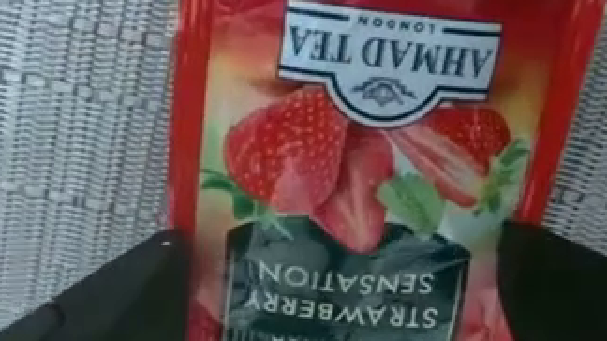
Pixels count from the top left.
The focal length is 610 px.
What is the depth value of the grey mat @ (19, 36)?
0.090 metres
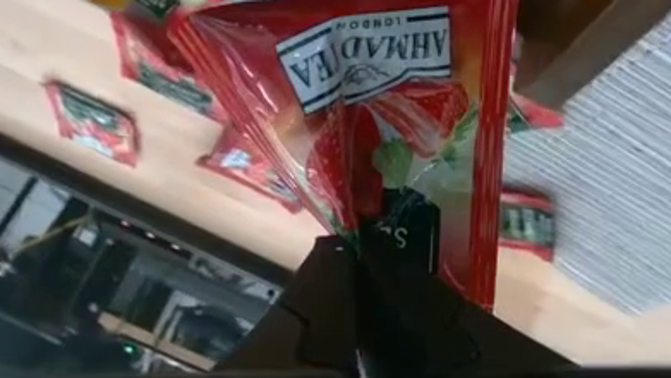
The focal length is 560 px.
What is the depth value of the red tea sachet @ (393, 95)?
0.094 metres
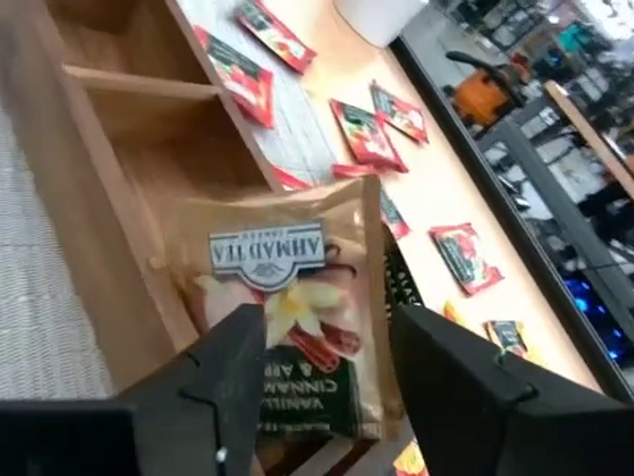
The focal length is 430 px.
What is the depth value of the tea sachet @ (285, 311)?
0.118 metres
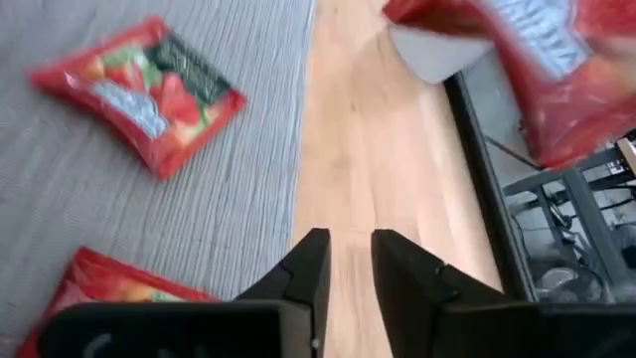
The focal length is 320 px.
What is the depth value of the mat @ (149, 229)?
0.137 metres
